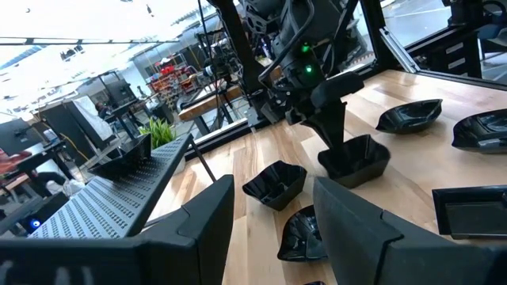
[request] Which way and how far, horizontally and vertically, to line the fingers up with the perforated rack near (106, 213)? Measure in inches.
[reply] Shift 7.9 in left and 5.4 in down.
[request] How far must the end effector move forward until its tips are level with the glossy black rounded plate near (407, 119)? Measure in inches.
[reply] 12.2 in along the approach axis.
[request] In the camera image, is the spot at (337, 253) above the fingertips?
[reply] No.
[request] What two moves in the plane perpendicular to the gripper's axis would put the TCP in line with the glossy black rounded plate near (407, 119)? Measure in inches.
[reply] Go 9.4 in right and 1.9 in down.
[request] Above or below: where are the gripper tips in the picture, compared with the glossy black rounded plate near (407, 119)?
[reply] The gripper tips appear below the glossy black rounded plate near (407, 119) in the picture.
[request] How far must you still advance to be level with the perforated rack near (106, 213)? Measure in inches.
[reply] 7.0 in more.
